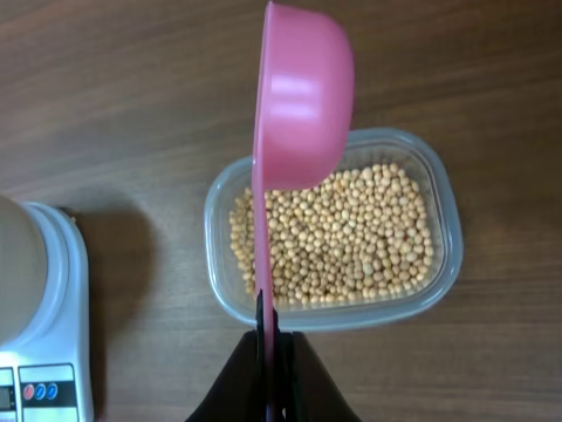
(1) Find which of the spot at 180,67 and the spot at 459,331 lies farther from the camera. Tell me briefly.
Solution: The spot at 180,67, it's more distant.
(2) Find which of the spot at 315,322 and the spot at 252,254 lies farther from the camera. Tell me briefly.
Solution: The spot at 252,254, it's more distant.
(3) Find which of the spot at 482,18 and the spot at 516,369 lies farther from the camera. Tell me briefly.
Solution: The spot at 482,18, it's more distant.
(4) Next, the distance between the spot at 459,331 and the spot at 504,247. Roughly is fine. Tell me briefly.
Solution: roughly 7 cm
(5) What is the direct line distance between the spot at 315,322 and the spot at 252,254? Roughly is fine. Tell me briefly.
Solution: ~7 cm
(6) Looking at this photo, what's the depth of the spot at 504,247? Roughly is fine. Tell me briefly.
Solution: Estimated at 27 cm.
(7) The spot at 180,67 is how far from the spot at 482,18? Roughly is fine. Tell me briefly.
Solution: The distance is about 28 cm.
